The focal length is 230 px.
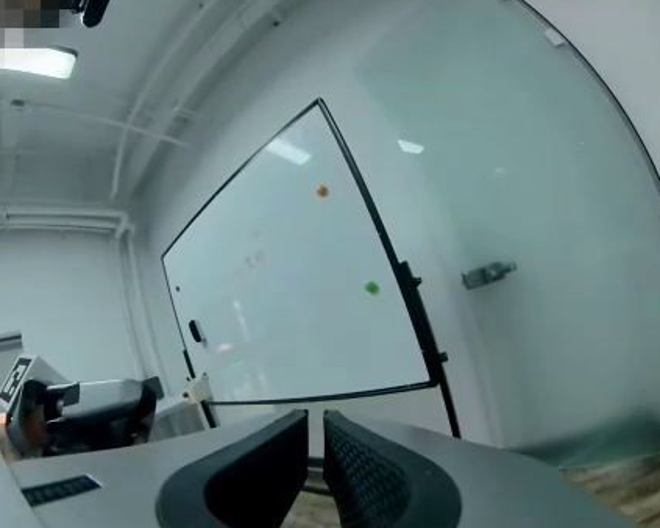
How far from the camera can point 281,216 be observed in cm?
78.5

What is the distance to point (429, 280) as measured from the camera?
104.2 centimetres

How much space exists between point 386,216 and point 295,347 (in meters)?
0.752

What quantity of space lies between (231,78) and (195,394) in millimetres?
2465

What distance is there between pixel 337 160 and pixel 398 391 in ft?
2.278

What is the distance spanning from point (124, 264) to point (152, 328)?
84.6 centimetres

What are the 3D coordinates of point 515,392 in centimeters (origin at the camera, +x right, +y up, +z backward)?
(86.8, -56.8, -83.1)

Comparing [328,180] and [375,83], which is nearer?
[328,180]

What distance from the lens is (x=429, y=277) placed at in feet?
3.420

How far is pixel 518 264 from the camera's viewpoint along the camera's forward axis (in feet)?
2.778

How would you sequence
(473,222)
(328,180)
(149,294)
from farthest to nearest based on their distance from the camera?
(149,294) → (473,222) → (328,180)

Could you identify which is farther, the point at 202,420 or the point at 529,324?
the point at 202,420

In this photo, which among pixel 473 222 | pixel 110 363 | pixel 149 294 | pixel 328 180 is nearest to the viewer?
pixel 328 180

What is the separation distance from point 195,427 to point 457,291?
2.882 metres

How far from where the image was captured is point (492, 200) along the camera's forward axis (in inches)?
35.21

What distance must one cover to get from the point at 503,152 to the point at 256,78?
1791 mm

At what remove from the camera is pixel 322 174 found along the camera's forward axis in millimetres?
707

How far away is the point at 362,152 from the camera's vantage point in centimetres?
119.6

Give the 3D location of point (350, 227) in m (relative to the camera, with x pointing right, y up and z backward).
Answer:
(0.058, 0.105, -0.668)

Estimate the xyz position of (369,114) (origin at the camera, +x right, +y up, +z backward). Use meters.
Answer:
(0.212, 0.803, -1.170)

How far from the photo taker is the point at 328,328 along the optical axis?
70.4 centimetres

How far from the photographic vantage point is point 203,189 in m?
1.857

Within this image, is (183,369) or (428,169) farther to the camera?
(183,369)
